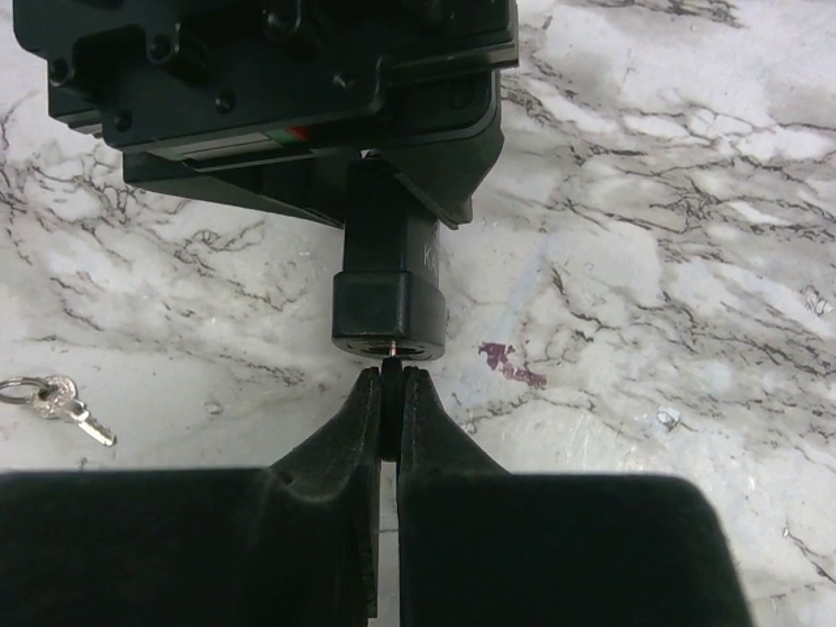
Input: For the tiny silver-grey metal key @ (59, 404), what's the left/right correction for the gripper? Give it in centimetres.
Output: Left by 12.0 centimeters.
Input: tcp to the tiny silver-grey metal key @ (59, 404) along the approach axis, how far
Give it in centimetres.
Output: ~1.0 centimeters.
